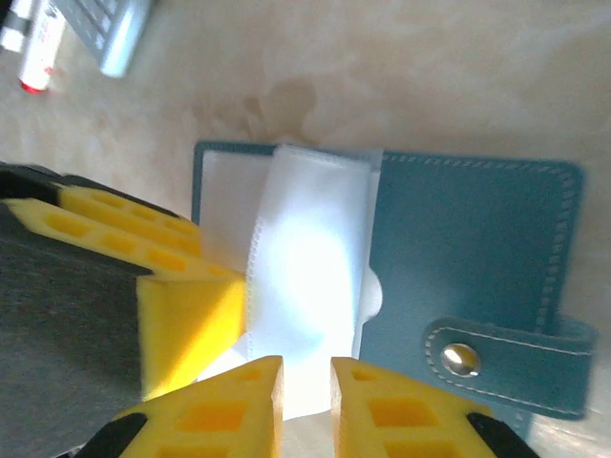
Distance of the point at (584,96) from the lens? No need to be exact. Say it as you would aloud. Ten centimetres
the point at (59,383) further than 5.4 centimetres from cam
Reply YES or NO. YES
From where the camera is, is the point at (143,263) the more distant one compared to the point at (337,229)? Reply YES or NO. NO
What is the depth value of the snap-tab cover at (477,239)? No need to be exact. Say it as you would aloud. Eleven centimetres
